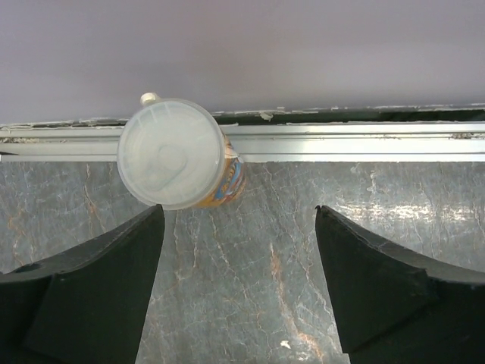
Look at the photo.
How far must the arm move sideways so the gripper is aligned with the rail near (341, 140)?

right: 119 millimetres

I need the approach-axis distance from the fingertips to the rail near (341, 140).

175 millimetres

